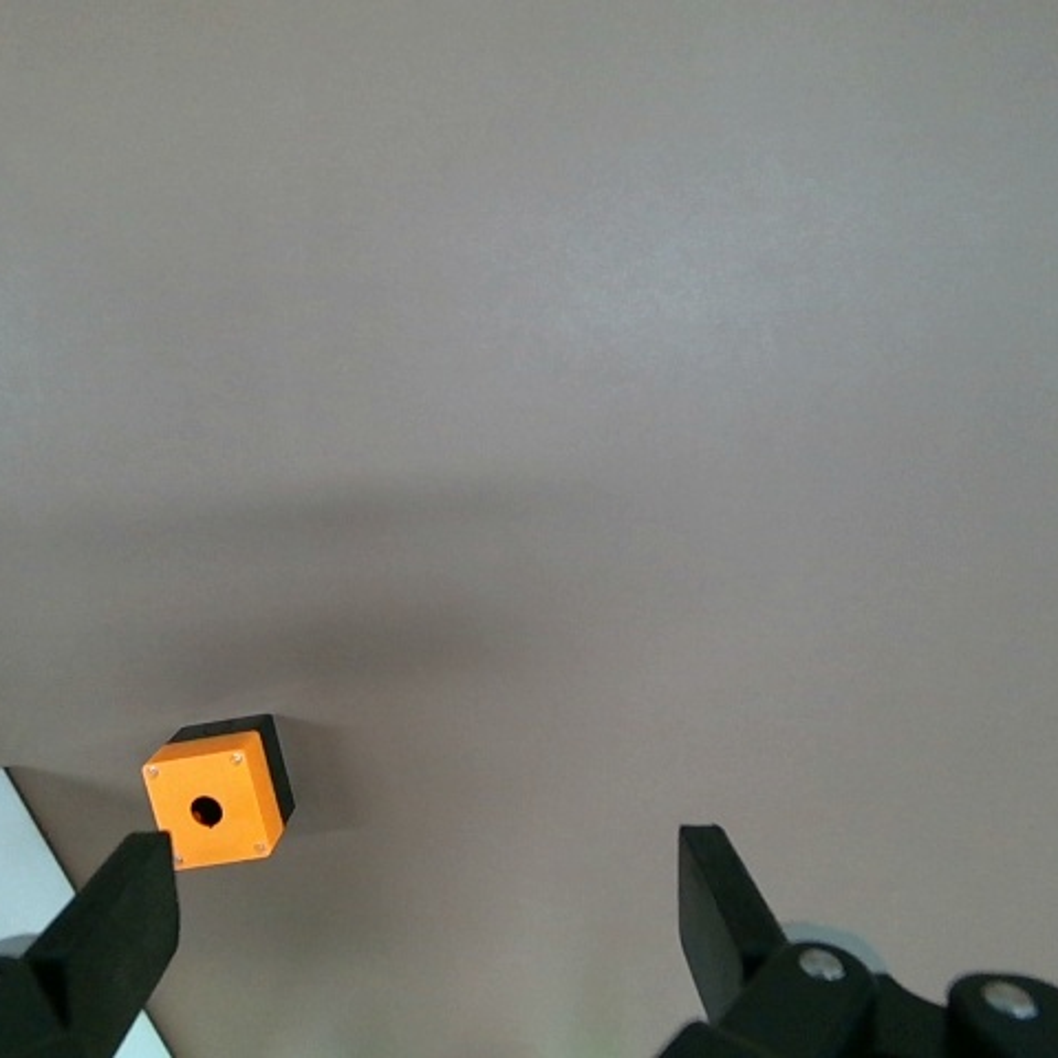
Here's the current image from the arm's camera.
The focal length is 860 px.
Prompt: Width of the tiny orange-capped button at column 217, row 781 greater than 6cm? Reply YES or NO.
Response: YES.

